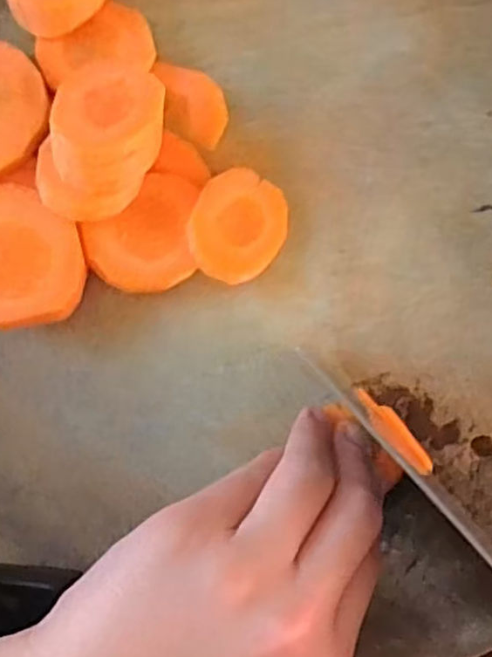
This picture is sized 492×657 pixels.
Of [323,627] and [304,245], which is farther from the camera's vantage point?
[304,245]

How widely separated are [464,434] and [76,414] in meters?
0.157

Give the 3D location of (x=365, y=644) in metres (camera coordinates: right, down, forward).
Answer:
(0.050, 0.132, 0.261)

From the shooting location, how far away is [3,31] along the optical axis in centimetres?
29.9

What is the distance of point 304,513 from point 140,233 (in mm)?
128

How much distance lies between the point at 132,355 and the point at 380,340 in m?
0.101

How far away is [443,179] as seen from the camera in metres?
0.281

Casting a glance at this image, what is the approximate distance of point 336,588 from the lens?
193 millimetres

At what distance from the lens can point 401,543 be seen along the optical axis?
26.3cm

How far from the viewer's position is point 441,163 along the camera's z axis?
0.923ft

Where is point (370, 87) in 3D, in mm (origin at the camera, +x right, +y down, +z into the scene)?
(50, -91, 288)

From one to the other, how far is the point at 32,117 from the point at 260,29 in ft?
0.308

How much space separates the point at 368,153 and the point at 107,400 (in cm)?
14.3

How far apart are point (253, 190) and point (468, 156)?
8.6 cm

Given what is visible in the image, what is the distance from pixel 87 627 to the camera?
0.179m

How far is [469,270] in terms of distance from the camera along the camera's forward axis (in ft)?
0.904

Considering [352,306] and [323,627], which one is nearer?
[323,627]

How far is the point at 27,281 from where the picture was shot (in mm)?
264

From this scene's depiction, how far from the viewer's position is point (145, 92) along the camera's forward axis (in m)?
0.260

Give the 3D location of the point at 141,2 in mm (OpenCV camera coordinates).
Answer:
(-39, -119, 291)
